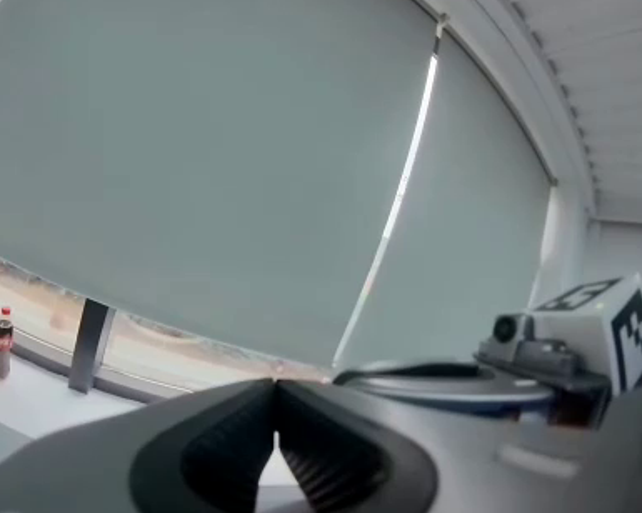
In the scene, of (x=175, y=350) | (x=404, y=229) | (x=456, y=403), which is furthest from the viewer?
(x=404, y=229)

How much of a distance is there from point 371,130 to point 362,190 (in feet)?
0.77

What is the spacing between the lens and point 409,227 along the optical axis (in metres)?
1.03

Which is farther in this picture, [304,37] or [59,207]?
[304,37]

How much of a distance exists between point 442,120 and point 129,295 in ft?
4.75

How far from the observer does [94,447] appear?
0.04 metres

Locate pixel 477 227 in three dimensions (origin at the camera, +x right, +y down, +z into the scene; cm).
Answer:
(84.5, -15.3, 128.7)

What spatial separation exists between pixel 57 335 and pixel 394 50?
5.924 feet

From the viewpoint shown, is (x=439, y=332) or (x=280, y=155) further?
(x=439, y=332)

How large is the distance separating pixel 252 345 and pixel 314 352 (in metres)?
0.24

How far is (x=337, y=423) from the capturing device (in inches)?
2.76

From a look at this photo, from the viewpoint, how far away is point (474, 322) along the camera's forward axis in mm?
1390

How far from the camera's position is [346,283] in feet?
2.99

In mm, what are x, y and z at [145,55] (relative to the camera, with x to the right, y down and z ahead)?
(-483, -603, 502)

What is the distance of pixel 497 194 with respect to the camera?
1.38m

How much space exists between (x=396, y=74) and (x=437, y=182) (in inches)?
19.67

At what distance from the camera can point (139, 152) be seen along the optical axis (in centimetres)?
54.4

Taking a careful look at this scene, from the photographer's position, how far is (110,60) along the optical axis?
455 millimetres

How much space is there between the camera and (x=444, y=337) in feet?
4.12

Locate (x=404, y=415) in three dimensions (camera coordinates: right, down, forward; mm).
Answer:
(25, 45, 66)

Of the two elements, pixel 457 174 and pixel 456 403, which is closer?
pixel 456 403

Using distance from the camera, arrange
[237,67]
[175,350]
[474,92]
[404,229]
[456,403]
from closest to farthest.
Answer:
[456,403]
[237,67]
[175,350]
[404,229]
[474,92]

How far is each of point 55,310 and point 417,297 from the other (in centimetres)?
147.3
